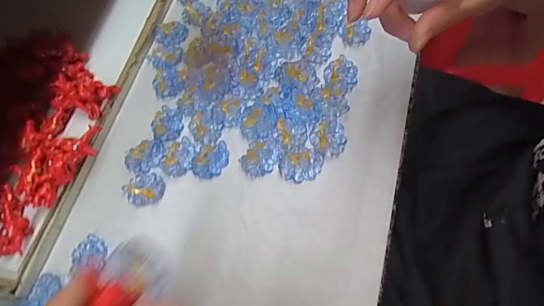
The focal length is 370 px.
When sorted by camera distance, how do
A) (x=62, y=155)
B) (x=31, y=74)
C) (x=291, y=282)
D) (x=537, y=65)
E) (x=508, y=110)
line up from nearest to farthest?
(x=291, y=282) < (x=62, y=155) < (x=31, y=74) < (x=508, y=110) < (x=537, y=65)

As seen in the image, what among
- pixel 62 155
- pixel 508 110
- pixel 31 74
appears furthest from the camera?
pixel 508 110

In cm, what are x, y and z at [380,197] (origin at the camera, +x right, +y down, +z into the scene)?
(8.9, 3.7, 30.0)

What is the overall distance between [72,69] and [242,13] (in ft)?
0.59

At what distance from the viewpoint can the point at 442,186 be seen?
386 mm

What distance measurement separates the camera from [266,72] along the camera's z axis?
0.36 metres

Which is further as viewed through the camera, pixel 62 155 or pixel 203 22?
pixel 203 22

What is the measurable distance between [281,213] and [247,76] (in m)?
0.14

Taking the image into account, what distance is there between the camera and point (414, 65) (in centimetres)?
33.8

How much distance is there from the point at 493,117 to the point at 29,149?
18.17 inches

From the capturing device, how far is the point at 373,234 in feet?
0.94

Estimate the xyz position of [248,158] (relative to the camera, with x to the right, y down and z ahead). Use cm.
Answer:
(-2.0, 0.5, 32.4)

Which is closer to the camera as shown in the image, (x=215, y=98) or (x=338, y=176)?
(x=338, y=176)

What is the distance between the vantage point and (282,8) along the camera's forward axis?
0.39 m

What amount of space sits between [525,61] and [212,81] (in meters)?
0.90

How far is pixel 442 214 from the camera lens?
372mm

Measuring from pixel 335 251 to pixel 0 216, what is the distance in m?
0.29

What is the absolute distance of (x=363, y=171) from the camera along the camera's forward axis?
311 millimetres

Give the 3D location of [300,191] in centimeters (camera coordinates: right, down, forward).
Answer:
(2.4, 3.3, 31.3)

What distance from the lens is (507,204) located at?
11.13 inches

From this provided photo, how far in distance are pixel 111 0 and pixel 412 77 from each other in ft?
1.86

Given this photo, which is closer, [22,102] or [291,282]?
[291,282]

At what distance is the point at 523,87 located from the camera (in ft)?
3.22
